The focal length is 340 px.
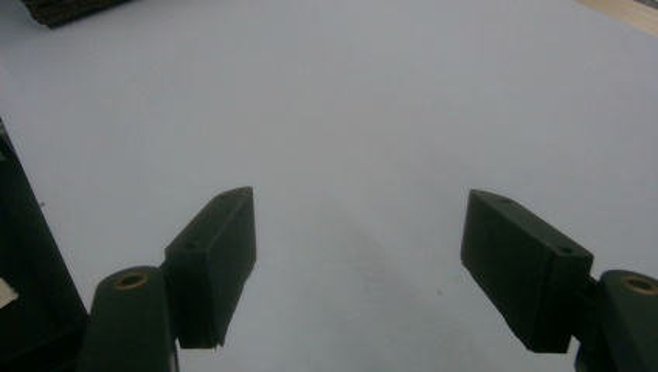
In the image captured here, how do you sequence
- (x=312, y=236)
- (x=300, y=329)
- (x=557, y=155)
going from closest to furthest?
(x=300, y=329), (x=312, y=236), (x=557, y=155)

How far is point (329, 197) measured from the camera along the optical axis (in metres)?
0.222

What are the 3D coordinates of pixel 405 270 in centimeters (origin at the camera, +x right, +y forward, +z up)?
(4.5, 19.6, -4.8)

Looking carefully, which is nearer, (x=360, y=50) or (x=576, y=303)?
(x=576, y=303)

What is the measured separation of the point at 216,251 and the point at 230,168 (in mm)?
172

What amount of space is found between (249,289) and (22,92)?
0.868ft

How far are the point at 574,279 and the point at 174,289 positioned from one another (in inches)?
3.23

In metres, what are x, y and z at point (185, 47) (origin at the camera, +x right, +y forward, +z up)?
(-0.131, 0.309, 0.130)

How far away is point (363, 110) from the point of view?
264mm

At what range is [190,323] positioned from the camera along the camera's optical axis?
7.0 cm

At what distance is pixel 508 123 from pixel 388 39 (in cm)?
13.4

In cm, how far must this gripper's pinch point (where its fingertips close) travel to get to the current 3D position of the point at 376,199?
11.1

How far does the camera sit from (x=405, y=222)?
21.2 cm

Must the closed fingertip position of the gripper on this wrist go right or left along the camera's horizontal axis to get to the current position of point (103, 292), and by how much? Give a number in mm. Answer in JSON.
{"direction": "left", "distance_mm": 51}

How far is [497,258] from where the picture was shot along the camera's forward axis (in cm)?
8.5

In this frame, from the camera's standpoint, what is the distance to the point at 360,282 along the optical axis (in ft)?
0.631

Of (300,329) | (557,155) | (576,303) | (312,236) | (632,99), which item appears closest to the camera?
(576,303)

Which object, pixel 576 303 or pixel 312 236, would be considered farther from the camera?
pixel 312 236

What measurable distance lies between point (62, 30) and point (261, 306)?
337 mm

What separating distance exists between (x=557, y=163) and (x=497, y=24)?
170 mm

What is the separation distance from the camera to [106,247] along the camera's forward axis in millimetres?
206

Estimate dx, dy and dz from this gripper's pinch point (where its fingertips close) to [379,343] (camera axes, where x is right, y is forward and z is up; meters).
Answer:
(0.018, 0.063, -0.073)

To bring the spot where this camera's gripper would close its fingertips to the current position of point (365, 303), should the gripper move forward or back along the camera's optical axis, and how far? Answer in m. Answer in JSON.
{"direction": "forward", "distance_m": 0.074}

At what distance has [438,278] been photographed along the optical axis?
0.193 metres

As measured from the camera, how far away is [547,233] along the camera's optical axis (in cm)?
7.4

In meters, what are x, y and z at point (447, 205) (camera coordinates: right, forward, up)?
(0.078, 0.218, -0.012)

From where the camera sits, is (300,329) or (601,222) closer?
(300,329)
